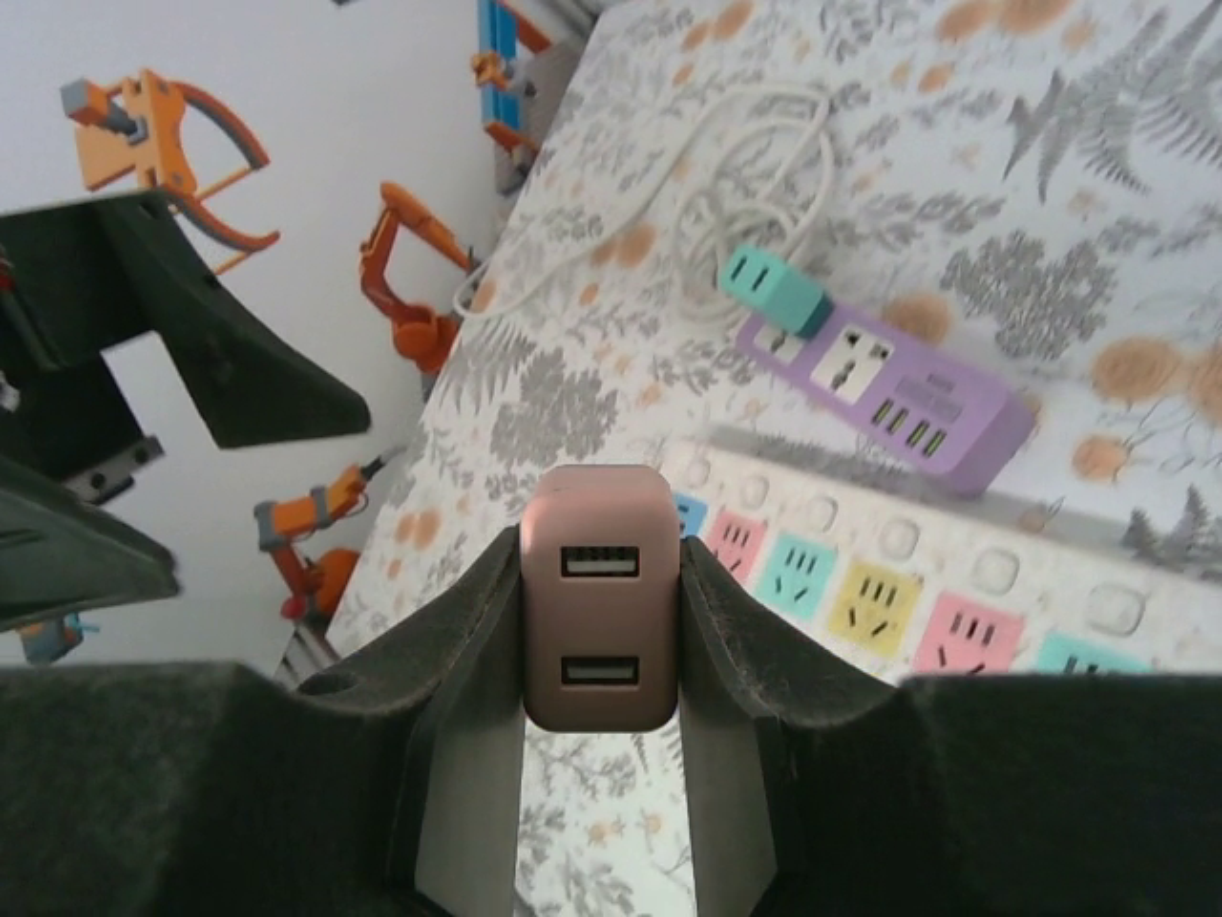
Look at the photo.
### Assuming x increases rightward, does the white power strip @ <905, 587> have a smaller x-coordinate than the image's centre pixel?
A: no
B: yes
A

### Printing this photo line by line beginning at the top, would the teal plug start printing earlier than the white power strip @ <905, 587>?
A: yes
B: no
A

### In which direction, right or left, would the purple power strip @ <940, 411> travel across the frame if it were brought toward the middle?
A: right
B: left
B

